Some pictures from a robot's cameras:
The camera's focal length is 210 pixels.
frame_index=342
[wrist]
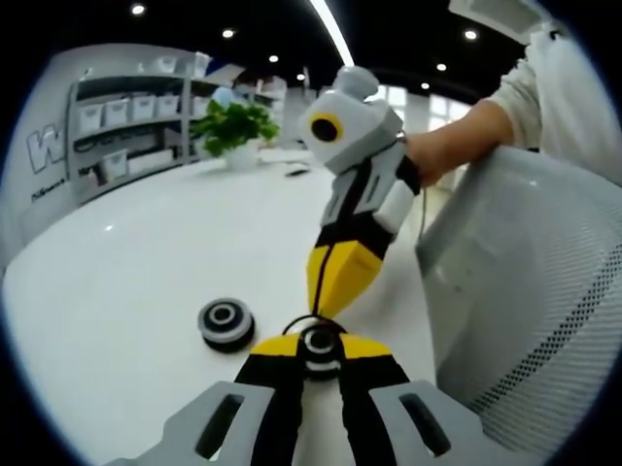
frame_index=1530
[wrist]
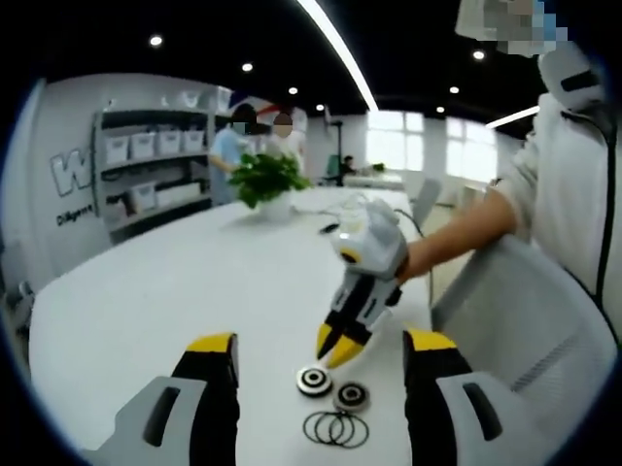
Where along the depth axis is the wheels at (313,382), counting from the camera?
Its depth is about 0.199m.
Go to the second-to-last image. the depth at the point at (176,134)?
2.051m.
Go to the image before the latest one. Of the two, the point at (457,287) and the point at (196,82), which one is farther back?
I think the point at (196,82).
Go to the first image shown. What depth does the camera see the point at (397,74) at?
Somewhere near 3.055m.
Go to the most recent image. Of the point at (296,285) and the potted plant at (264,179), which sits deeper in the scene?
I'd go with the potted plant at (264,179).
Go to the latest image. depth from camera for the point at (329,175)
The point at (329,175) sits about 2.120m away.
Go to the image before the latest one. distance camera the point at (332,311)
Depth: 0.115m.
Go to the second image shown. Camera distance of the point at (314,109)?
Close to 4.451m.
